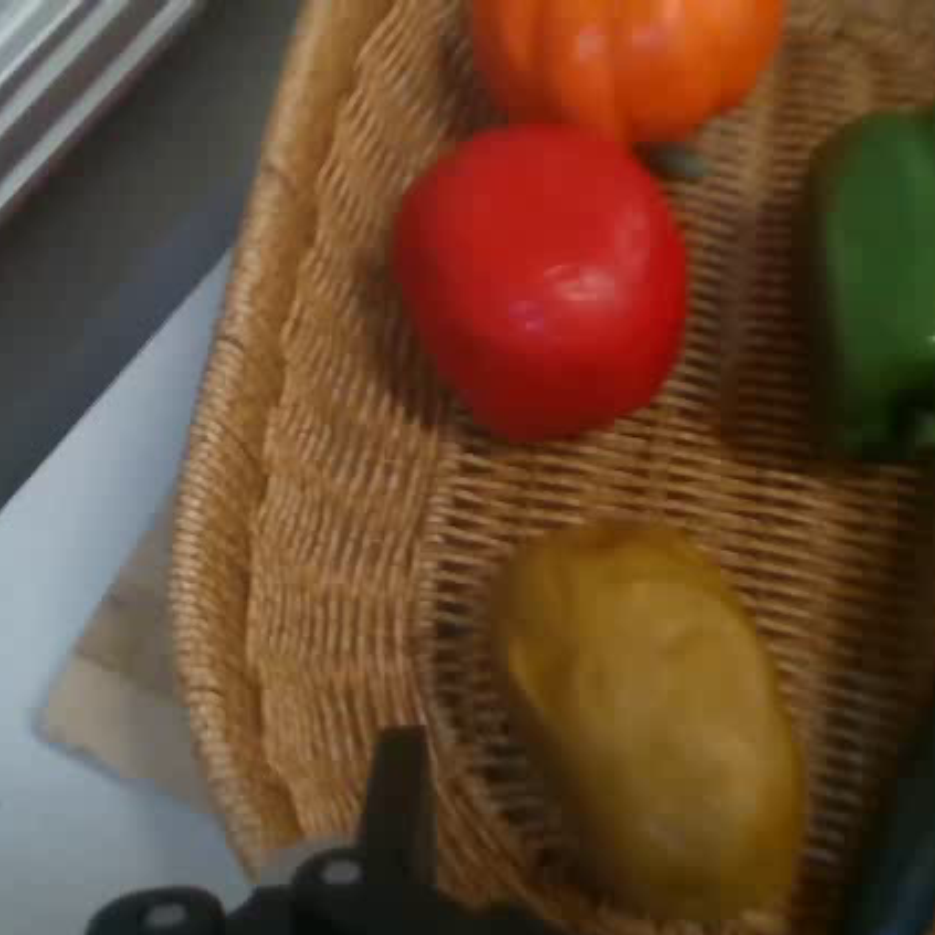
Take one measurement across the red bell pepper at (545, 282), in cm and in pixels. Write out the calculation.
Physical size ≈ 7.8 cm
Edges: (484, 132), (604, 424)
Size in pixels = sqrt((604 - 484)^2 + (424 - 132)^2) = 316 px
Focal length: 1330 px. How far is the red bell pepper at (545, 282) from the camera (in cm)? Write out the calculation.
Depth = focal length * physical size / size in pixels = 1330 * 7.8 / 316 = 32.8 cm
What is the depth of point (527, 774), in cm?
33.3
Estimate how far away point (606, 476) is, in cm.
35.9
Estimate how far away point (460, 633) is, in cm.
34.5
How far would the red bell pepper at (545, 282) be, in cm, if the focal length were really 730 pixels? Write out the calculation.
Depth = focal length * physical size / size in pixels = 730 * 7.8 / 316 = 18.0 cm
